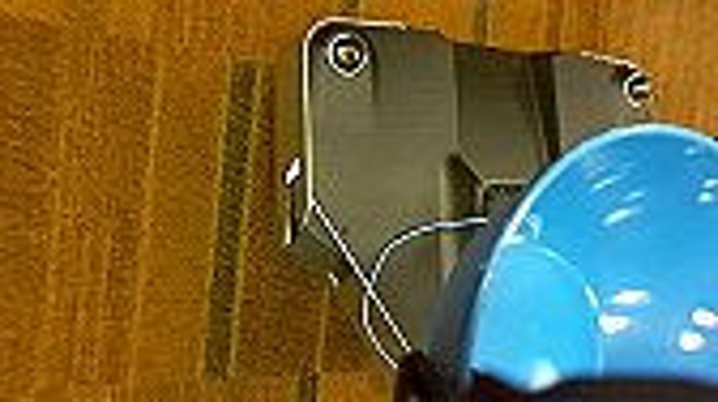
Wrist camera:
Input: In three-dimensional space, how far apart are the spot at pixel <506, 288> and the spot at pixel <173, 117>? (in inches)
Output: roughly 26.9 in
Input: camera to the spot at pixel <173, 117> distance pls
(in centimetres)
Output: roughly 68.9 cm
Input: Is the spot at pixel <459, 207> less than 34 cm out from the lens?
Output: no
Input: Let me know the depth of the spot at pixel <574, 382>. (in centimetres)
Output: roughly 7.5 cm
